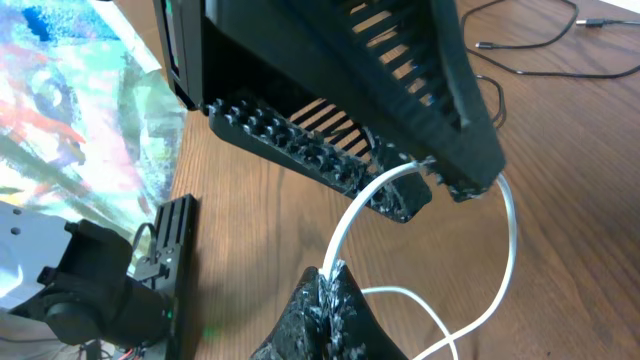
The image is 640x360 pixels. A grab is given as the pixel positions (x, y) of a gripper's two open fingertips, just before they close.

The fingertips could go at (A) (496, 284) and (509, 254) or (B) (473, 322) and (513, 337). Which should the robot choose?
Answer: A

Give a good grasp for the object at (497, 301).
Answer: [[483, 268], [525, 291]]

